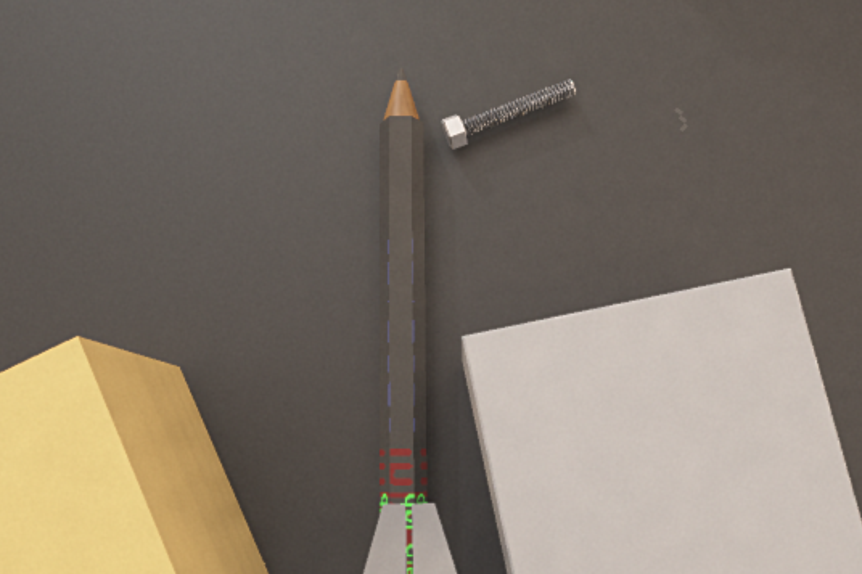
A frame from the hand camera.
Input: Estimate how far from the lens the pencil near (402, 330) is. (in centimetres) Number only.
Output: 12.9
Input: How far are the fingers' ends from the bolt near (504, 113)? (in centimetres) Number only.
Output: 6.9
Input: I want to know how far the block near (685, 531) is from the camera. (in centimetres) Number only.
Output: 10.0
Input: To get my fingers lined up with the cube near (34, 539), which way and how far do I move sideways? (in centimetres) Number only. Positive means right.
Output: -4.3
Input: Still short of the spot at (264, 196) after the jaws advance 6 cm straight ahead?
Output: no
